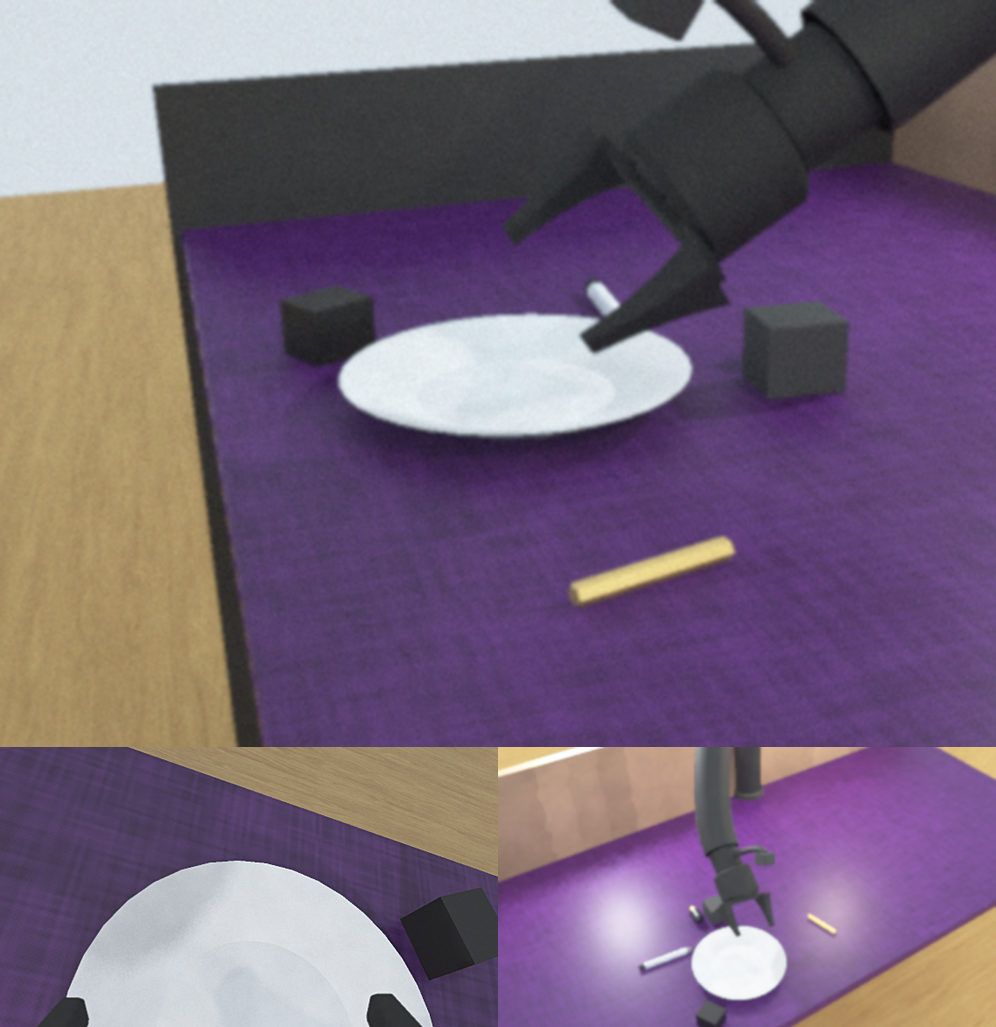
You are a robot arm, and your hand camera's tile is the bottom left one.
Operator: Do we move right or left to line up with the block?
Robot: right
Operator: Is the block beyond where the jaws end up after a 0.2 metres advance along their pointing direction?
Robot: nope
